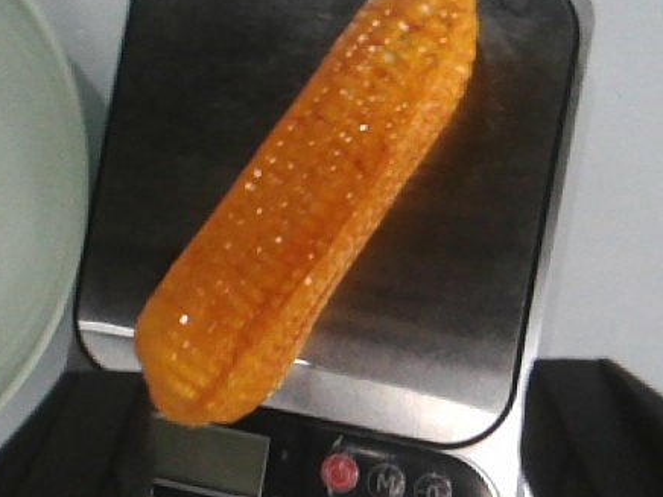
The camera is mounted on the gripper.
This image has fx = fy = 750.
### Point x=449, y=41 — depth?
18.6 cm

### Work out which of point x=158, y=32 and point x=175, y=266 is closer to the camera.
Point x=175, y=266

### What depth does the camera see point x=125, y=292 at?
23.2 cm

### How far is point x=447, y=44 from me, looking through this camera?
18.6 cm

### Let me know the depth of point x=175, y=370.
18.9 cm

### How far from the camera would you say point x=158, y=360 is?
19.1 cm

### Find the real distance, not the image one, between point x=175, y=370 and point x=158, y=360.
0.5 cm

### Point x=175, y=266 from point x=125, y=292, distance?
4.5 cm

